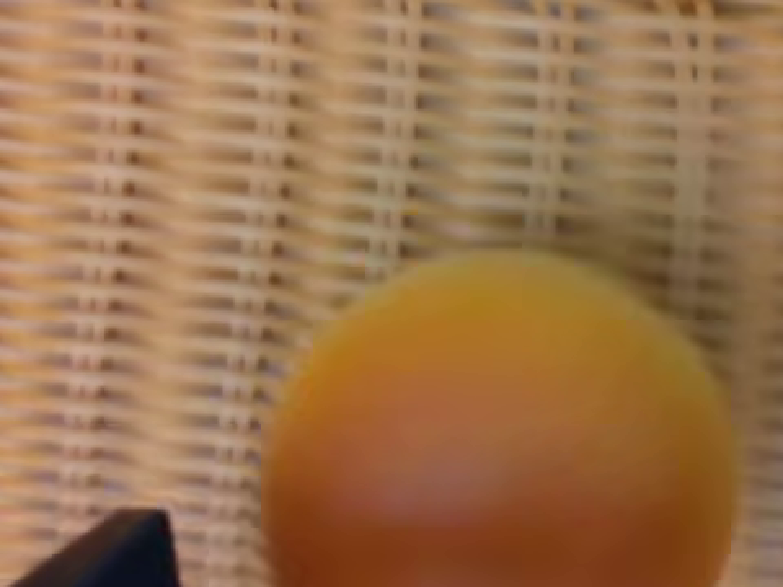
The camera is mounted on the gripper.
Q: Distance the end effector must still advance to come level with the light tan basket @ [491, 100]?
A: around 2.8 in
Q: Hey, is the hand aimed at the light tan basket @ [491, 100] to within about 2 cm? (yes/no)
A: no
